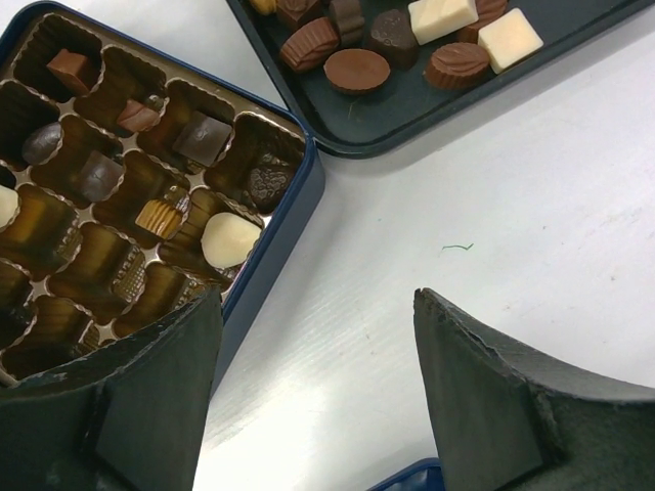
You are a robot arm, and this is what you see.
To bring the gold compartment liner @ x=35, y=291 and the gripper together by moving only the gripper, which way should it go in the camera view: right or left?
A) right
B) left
B) left
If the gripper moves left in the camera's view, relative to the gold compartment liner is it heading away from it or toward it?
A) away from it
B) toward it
B) toward it
